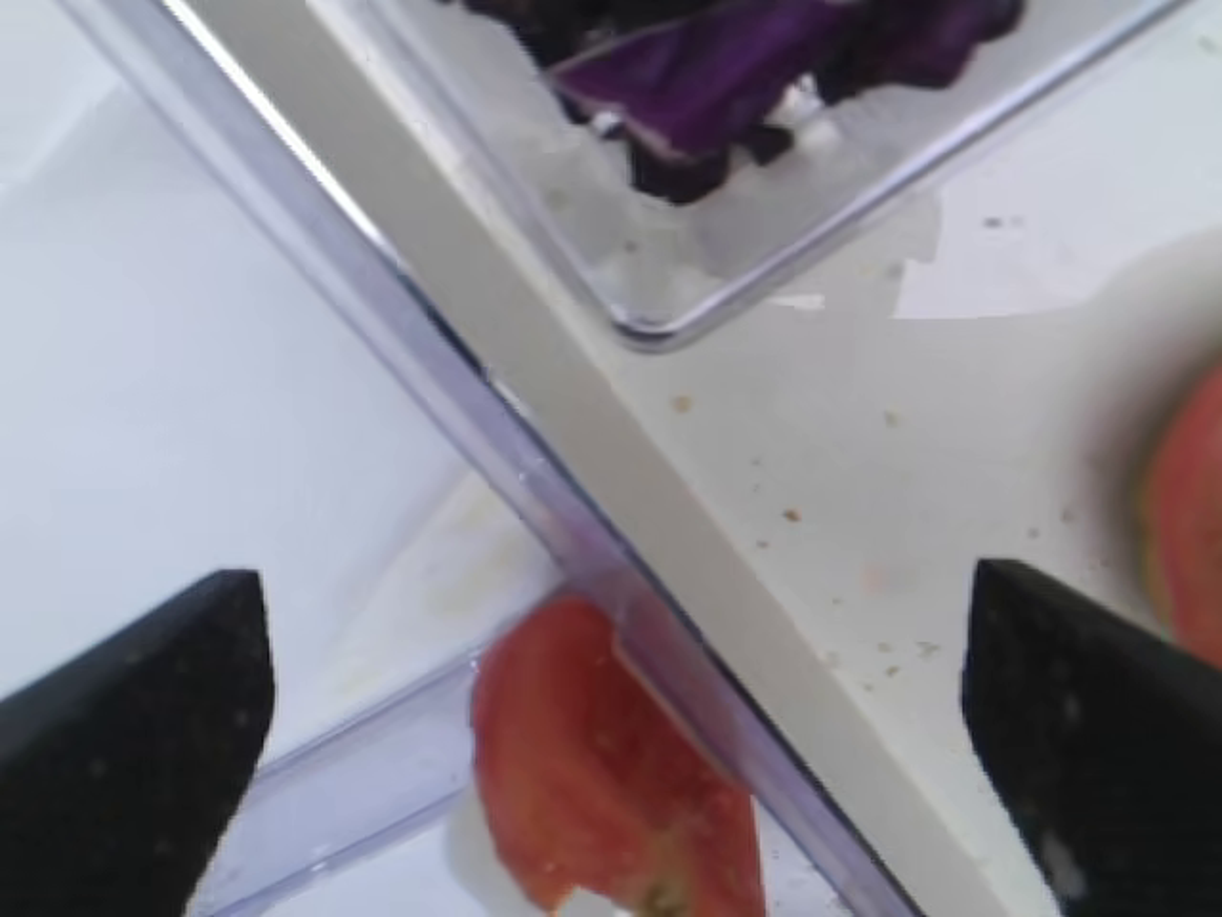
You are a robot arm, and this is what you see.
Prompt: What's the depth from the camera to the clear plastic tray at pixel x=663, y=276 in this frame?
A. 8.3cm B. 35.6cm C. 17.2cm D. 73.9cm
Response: C.

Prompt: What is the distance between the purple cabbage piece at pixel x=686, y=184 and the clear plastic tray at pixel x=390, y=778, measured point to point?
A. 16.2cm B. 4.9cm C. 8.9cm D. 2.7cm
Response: A.

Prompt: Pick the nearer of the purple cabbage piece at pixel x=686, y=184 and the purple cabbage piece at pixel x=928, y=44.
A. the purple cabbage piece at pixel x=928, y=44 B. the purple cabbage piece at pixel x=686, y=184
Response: A.

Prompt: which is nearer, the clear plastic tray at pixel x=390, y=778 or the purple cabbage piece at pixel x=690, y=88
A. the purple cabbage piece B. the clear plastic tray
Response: A.

